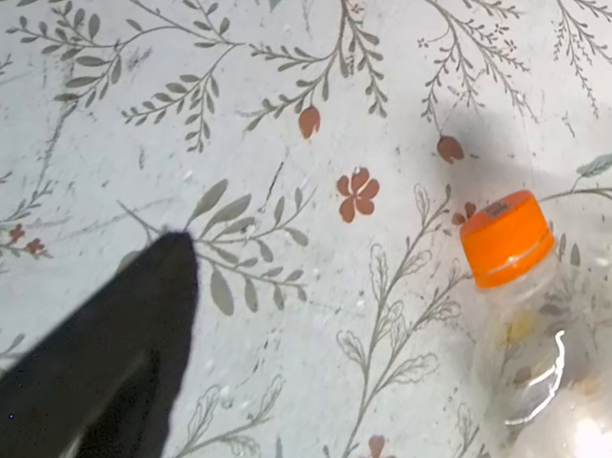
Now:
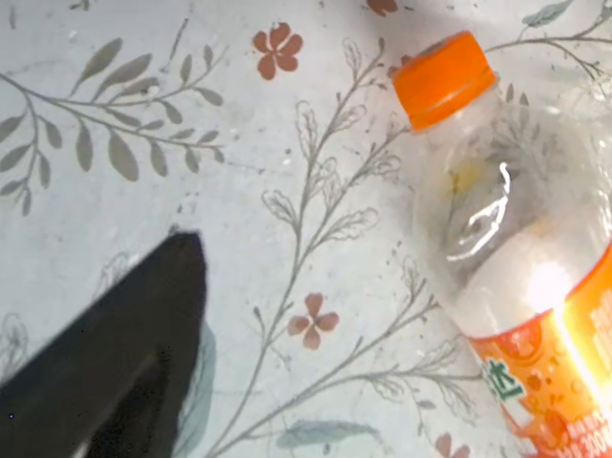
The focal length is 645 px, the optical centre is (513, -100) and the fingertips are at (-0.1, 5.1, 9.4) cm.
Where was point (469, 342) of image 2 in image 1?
out of view
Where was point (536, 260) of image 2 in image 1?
[581, 417]
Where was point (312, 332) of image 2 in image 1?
out of view
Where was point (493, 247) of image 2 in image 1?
[546, 408]
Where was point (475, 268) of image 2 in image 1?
[527, 424]
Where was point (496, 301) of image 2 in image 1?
[542, 457]
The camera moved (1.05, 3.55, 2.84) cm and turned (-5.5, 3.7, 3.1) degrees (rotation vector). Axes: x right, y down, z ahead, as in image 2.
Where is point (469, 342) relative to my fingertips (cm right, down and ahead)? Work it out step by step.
In image 1: out of view, so can't triangulate
Estimated depth ≈ 22.1 cm
Right of the camera ≈ -1.5 cm
Down from the camera ≈ 14.2 cm
Offset = (right, down, depth) - fingertips = (-1.5, 14.2, 22.1) - (-0.1, 5.1, 9.4) = (-1.4, 9.1, 12.7) cm
Between the fingers? no
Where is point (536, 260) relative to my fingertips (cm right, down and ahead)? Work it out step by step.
In image 1: (581, 417)
Lens distortion: small, but non-square pixels can throw off triangulation
Estimated depth ≈ 18.5 cm
Right of the camera ≈ 0.7 cm
Down from the camera ≈ 9.7 cm
Offset = (right, down, depth) - fingertips = (0.7, 9.7, 18.5) - (-0.1, 5.1, 9.4) = (0.8, 4.6, 9.1) cm
Between the fingers? no
